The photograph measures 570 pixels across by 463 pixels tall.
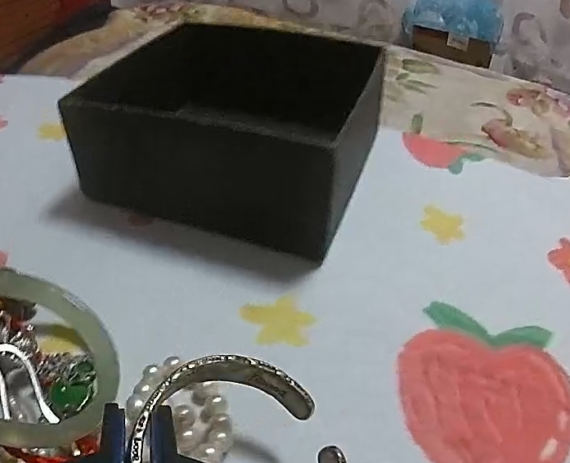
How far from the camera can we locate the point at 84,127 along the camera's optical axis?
0.212m

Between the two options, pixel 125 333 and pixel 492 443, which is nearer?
pixel 492 443

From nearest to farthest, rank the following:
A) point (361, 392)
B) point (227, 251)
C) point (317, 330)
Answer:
point (361, 392) < point (317, 330) < point (227, 251)

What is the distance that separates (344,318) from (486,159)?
0.166 meters

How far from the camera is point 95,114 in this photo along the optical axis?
205 millimetres

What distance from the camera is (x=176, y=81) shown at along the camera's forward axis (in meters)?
0.302

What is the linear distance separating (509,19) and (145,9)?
137.5 centimetres

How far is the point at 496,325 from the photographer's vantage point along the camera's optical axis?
196 mm

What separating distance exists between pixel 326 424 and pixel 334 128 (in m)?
0.189

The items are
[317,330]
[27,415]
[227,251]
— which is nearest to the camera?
[27,415]

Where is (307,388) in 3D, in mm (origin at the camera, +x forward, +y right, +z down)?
(168, 9, 53)

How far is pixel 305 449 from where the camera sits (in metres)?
0.150

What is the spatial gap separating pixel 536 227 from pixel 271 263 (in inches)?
5.86

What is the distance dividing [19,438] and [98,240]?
117 mm

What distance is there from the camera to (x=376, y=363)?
0.178 metres

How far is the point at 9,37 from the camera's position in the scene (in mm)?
1012

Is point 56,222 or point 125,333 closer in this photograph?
point 125,333

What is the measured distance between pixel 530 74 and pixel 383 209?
77.07 inches

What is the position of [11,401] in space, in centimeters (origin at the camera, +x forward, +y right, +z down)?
(13.8, -8.6, 5.4)

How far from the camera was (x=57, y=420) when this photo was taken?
135 mm

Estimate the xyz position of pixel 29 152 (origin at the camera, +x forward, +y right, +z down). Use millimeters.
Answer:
(284, -156, -53)

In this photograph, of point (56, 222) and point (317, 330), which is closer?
point (317, 330)

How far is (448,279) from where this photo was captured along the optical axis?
214 millimetres
